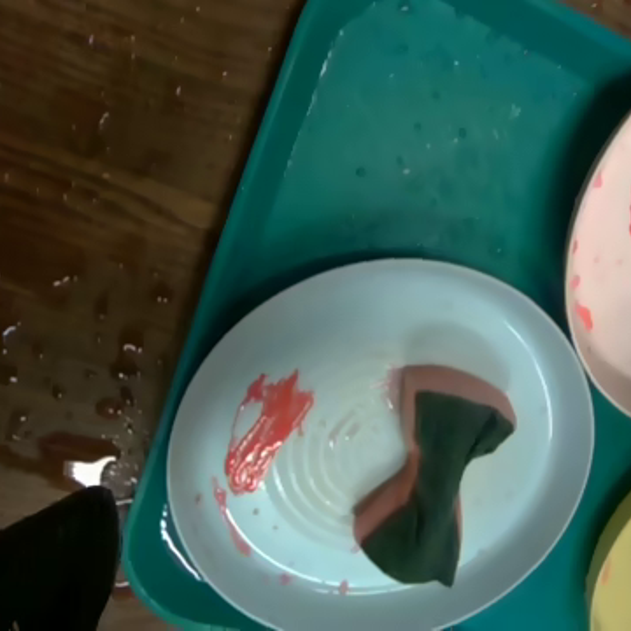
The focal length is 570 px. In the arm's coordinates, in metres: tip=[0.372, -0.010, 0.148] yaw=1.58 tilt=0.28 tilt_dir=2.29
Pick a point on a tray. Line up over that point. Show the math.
Tray: at (412, 142)
Spot straight below the gripper: (318, 305)
Error right in the picture ≈ 0.040 m
Error up in the picture ≈ 0.064 m
Picture right, in the arm's axes = (cos(yaw), sin(yaw)) = (cos(1.58), sin(1.58)) = (-0.009, 1.000)
Picture up, in the arm's axes = (-sin(yaw), cos(yaw)) = (-1.000, -0.009)
Move = error right × picture right + error up × picture up = 0.040 × (-0.009, 1.000) + 0.064 × (-1.000, -0.009) = (-0.064, 0.039) m
Target = tip + move = (0.372, -0.010) + (-0.064, 0.039) = (0.308, 0.029) m
Length of the move = √((-0.064)² + 0.039²) = 0.075 m
Already lined up (within 0.02 m)? 0.075 ≥ 0.02, so no
